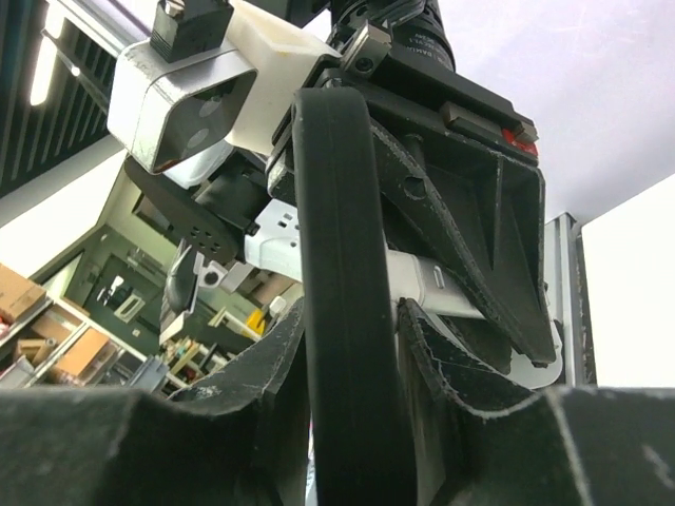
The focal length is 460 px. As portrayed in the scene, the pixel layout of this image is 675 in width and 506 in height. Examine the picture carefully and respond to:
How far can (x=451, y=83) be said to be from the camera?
0.168 metres

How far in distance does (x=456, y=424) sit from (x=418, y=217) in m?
0.120

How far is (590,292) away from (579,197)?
0.188 metres

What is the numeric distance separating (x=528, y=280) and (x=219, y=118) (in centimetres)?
13.4

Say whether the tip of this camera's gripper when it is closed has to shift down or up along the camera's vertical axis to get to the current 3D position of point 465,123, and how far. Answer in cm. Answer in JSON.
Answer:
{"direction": "up", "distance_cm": 6.6}

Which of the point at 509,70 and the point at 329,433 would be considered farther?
the point at 509,70

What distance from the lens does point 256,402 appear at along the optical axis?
66 mm

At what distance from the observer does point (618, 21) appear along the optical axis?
0.486 m

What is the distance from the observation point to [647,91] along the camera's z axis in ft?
1.693

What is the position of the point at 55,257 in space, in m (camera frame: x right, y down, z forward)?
(-2.604, 0.045, 4.342)

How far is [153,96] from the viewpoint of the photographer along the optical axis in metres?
0.143

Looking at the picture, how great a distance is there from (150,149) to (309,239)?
10.4 cm

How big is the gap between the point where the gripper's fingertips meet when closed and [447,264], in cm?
3.8

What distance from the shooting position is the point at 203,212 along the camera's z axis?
42.5 cm

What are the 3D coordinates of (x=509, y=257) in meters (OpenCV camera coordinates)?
(0.068, 0.002, 0.175)

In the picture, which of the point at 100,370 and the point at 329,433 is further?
the point at 100,370

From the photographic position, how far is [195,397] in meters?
0.069

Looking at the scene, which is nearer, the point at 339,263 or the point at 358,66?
the point at 339,263

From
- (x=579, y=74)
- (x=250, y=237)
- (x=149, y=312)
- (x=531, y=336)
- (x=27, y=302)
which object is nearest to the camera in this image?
(x=531, y=336)

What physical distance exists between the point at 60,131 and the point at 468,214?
14.232ft

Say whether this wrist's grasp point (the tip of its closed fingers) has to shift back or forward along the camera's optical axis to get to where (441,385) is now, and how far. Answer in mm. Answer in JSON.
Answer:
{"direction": "back", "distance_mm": 74}

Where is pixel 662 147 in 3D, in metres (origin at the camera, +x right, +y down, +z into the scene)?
(0.409, -0.133, 0.547)

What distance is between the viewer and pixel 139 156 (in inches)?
6.45

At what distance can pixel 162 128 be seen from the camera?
0.149 m

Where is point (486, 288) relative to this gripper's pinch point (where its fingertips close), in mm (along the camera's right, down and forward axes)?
(47, -5, 11)

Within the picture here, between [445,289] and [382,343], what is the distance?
0.093m

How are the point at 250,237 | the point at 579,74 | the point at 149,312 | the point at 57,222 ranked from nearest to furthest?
the point at 250,237 < the point at 579,74 < the point at 57,222 < the point at 149,312
